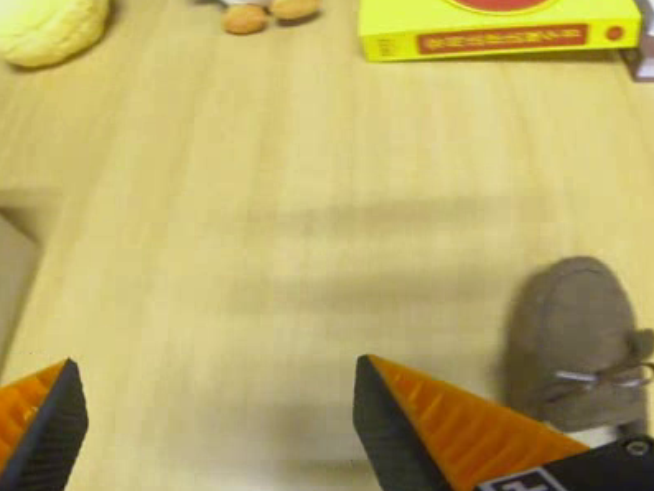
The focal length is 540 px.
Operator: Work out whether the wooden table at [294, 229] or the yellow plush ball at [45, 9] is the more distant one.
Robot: yellow plush ball
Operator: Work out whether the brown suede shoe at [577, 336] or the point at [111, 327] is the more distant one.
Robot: point at [111, 327]
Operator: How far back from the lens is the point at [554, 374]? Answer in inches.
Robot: 11.0
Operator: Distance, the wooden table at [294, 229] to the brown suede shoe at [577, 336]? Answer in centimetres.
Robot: 22.6
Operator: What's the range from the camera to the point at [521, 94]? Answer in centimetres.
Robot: 44.9
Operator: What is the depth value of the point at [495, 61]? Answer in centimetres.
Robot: 47.2
